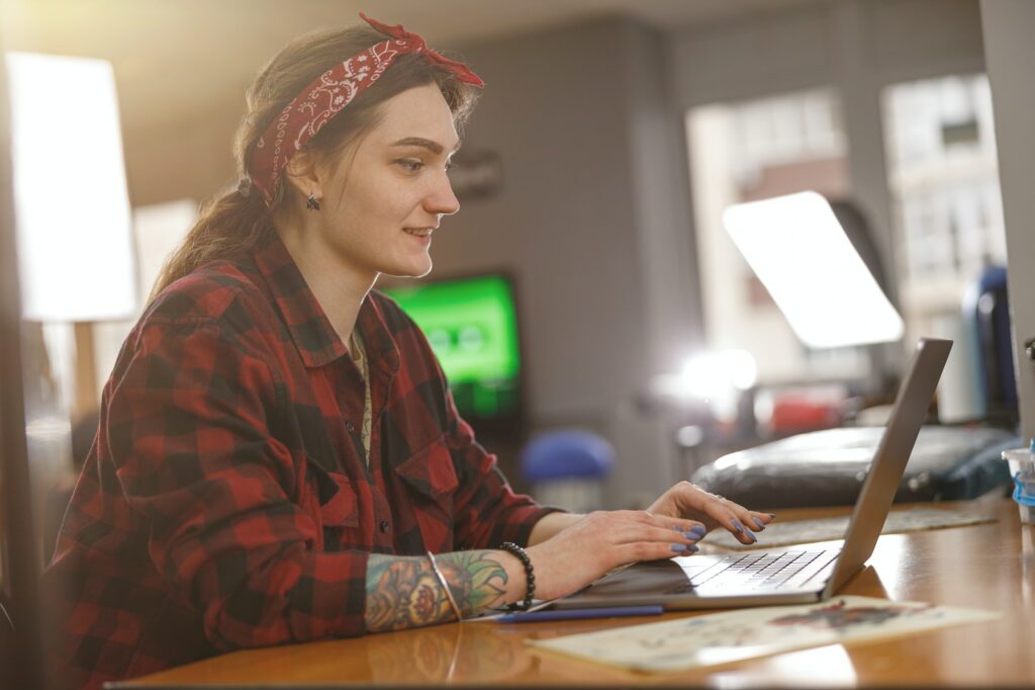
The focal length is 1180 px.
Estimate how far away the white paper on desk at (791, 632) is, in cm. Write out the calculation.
Edge pixels: (534, 644), (994, 614)
True size across the view ≈ 32.7 cm
Size in pixels = sqrt((994 - 534)^2 + (644 - 614)^2) = 461 px
Distance = focal length * true size / size in pixels = 1180 * 32.7 / 461 = 83.7 cm
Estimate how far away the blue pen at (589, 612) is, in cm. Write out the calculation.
Edge pixels: (493, 618), (663, 610)
True size across the view ≈ 14.2 cm
Size in pixels = sqrt((663 - 493)^2 + (618 - 610)^2) = 170 px
Distance = focal length * true size / size in pixels = 1180 * 14.2 / 170 = 98.6 cm
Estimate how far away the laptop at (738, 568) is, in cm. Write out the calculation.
Edge pixels: (568, 609), (946, 341)
True size across the view ≈ 41.3 cm
Size in pixels = sqrt((946 - 568)^2 + (609 - 341)^2) = 463 px
Distance = focal length * true size / size in pixels = 1180 * 41.3 / 463 = 105.3 cm
